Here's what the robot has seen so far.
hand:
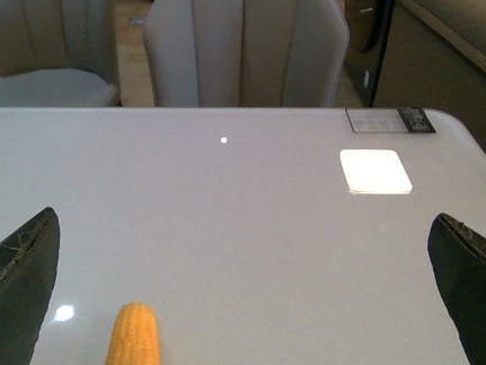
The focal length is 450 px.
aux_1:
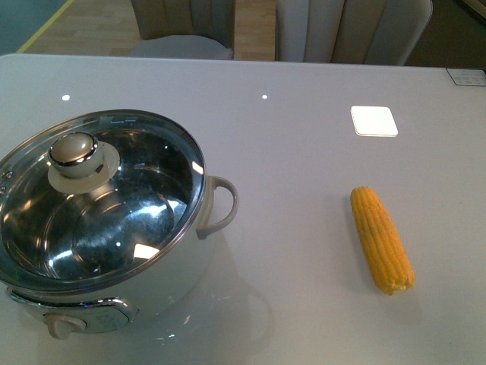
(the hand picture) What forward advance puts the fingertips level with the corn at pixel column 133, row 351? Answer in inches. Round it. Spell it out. six inches
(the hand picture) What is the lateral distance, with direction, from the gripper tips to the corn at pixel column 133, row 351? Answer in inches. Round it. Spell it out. left by three inches
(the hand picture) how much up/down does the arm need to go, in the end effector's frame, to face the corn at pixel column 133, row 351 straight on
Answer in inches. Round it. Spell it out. down by eleven inches
